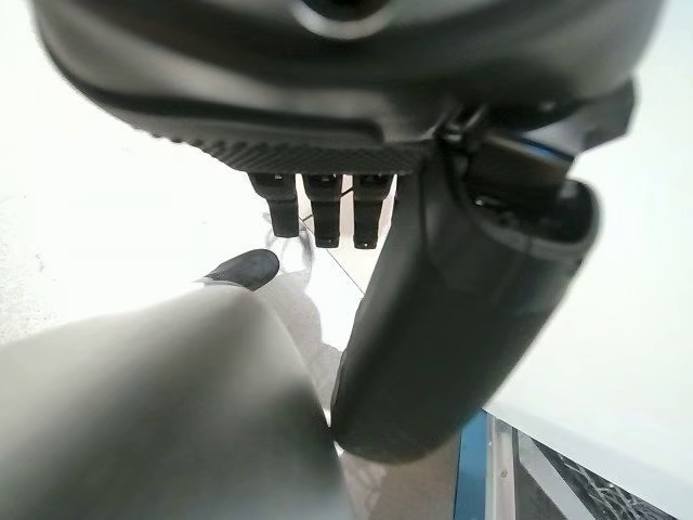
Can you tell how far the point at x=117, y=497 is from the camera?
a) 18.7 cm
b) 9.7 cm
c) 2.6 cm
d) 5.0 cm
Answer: b)
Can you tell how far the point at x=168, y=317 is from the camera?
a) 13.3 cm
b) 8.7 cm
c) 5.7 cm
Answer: a)
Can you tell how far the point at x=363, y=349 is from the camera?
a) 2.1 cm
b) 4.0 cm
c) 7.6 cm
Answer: c)
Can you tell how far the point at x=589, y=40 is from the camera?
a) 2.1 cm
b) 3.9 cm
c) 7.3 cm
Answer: b)
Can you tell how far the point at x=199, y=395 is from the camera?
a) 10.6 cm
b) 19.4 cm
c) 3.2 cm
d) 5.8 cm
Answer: a)
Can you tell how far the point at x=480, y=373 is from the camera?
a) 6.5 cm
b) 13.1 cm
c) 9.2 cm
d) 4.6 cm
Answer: a)
